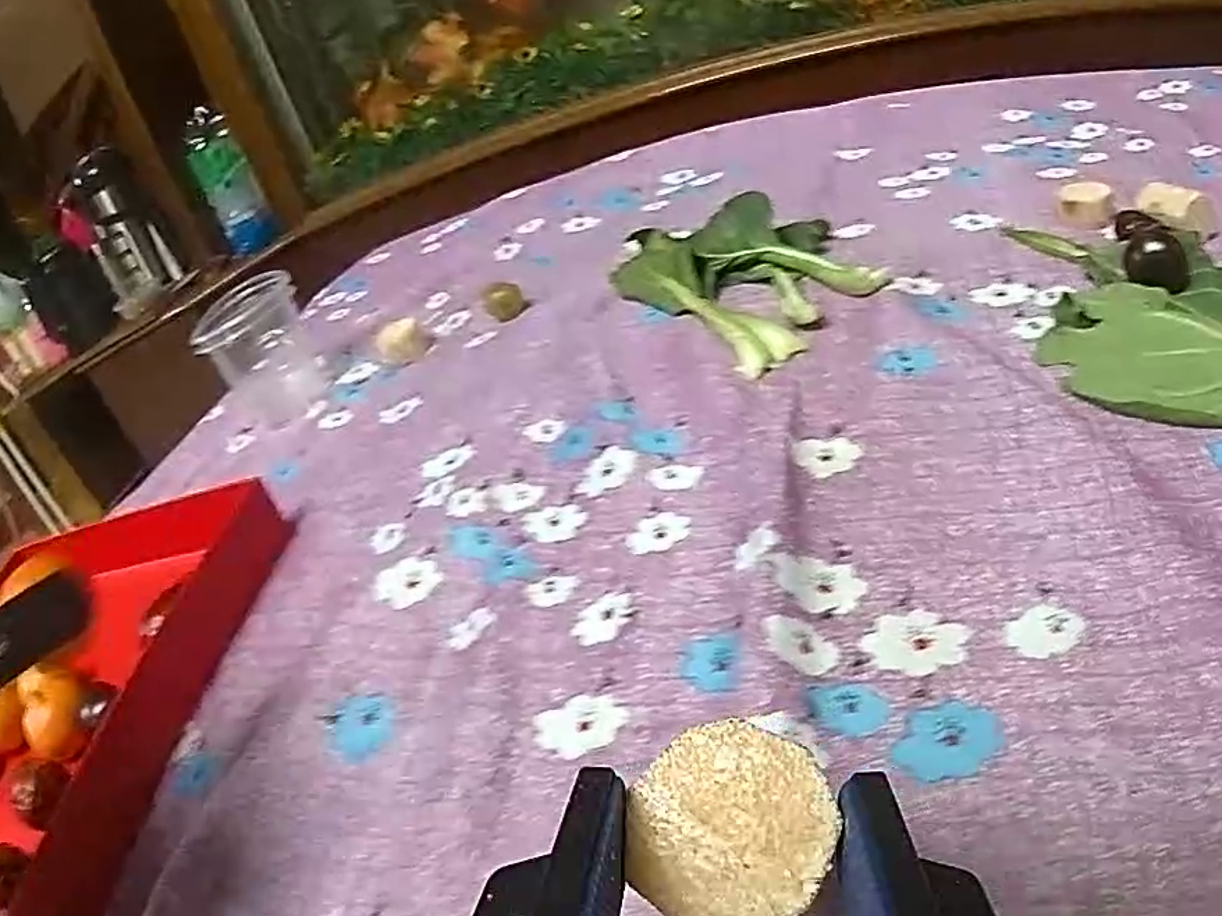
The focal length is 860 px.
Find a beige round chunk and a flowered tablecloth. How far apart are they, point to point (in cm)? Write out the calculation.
Beige round chunk: at (732, 833), depth ≈ 10.9 cm
Flowered tablecloth: at (1015, 558), depth ≈ 23.2 cm
Offset across the image ≈ 8.9 cm
Depth offset = 23.2 − 10.9 = 12.3 cm
Total distance = √(offset across the image² + depth offset²) = √(8.9² + 12.3²) = 15.2 cm
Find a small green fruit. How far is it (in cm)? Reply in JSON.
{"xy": [503, 298], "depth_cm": 48.7}
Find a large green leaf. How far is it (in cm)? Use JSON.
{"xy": [1196, 347], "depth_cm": 25.9}
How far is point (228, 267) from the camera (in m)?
1.38
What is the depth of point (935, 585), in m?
0.23
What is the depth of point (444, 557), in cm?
31.6
